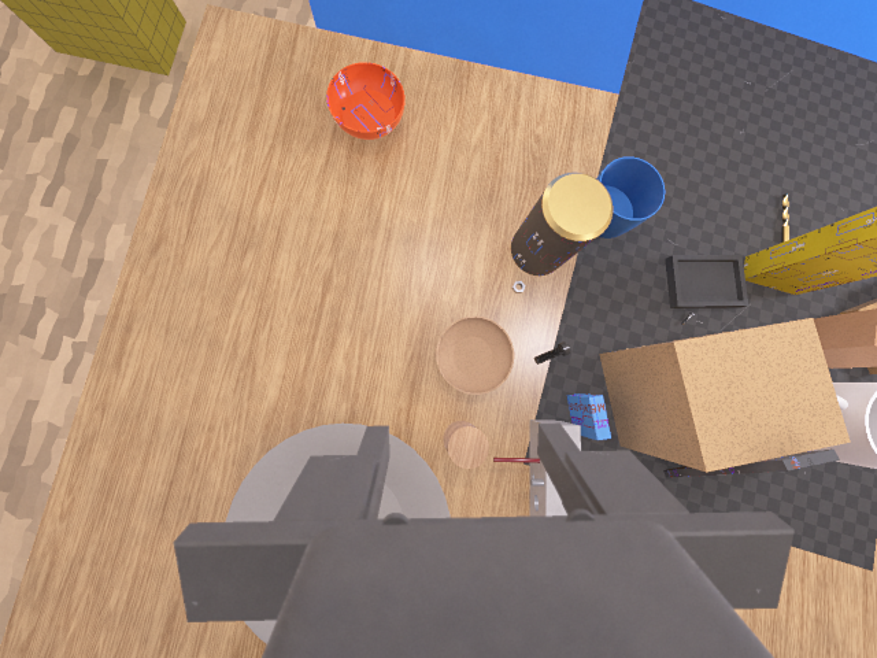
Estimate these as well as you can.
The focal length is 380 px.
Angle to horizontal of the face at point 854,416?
roughly 90°
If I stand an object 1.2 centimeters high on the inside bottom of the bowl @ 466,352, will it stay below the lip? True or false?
true
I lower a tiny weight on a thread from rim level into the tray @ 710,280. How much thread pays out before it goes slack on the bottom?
roughly 0.8 centimeters
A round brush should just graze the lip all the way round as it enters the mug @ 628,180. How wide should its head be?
roughly 7.1 centimeters
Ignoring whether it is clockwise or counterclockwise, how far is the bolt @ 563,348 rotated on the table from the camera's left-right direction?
roughly 23°
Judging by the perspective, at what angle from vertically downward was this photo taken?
roughly 9°
